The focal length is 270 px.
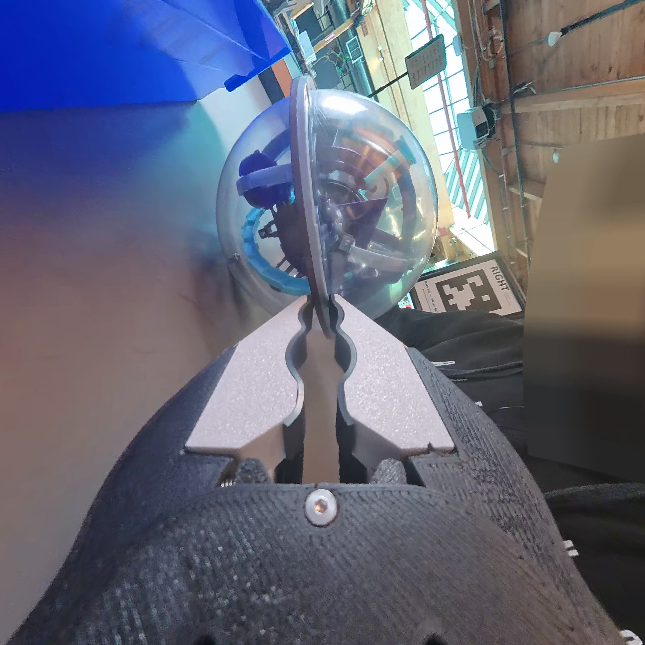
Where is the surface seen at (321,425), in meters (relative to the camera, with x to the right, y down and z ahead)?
(0.000, 0.097, 0.255)

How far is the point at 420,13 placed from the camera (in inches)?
185.20

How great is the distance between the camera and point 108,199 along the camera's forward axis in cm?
13.4

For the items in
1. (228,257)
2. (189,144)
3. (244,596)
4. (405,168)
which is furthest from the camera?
(189,144)

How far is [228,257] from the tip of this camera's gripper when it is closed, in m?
0.07

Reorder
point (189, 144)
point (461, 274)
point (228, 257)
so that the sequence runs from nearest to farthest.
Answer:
point (228, 257) < point (189, 144) < point (461, 274)

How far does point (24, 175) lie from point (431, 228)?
0.19m

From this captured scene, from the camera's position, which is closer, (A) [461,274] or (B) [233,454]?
(B) [233,454]

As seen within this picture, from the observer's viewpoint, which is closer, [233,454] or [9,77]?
[233,454]

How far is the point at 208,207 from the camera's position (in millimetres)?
215

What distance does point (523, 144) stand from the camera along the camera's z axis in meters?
4.41

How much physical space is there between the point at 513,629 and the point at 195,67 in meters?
0.27

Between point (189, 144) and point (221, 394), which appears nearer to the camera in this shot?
point (221, 394)

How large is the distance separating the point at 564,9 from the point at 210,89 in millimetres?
4912

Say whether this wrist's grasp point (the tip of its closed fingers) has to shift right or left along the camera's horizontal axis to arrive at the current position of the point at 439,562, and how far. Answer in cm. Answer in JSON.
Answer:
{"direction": "right", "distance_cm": 1.9}

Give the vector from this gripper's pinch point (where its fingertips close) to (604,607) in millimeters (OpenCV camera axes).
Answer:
(210, 226, 49)

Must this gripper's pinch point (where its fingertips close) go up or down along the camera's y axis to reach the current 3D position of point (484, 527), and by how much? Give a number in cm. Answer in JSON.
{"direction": "down", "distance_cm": 5.1}

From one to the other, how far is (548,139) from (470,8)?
2083 mm

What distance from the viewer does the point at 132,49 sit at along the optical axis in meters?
0.11

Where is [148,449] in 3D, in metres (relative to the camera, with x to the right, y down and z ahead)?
(-0.041, 0.030, 0.063)

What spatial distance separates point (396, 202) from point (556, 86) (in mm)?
5188

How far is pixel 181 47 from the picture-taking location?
0.13 m

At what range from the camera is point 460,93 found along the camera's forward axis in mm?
4821

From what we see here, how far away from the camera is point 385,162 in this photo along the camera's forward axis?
0.15m

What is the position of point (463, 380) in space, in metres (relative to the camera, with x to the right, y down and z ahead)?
(0.197, 0.081, 0.379)

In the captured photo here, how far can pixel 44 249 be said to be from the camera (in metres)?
0.10

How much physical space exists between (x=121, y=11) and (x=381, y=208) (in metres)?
0.12
